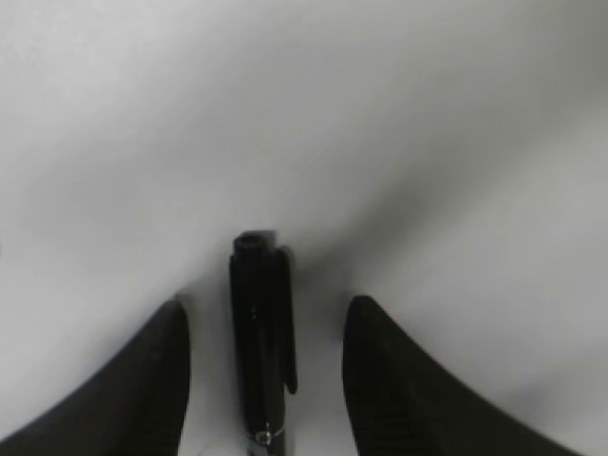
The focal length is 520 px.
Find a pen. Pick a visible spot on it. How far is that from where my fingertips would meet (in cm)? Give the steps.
Where the fingertips would meet: at (269, 340), depth ≈ 12.1 cm
Pen: at (259, 265), depth ≈ 11.0 cm
Forward = object depth − fingertip depth = 11.0 − 12.1 = -1.1 cm
Right of the fingertips ≈ -0.2 cm
Down from the fingertips ≈ -1.9 cm
Total distance = √(forward² + right² + down²) = √((-1.1)² + (-0.2)² + (-1.9)²) = 2.2 cm
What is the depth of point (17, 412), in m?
0.131
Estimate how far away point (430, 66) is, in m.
0.102
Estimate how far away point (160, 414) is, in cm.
9.3
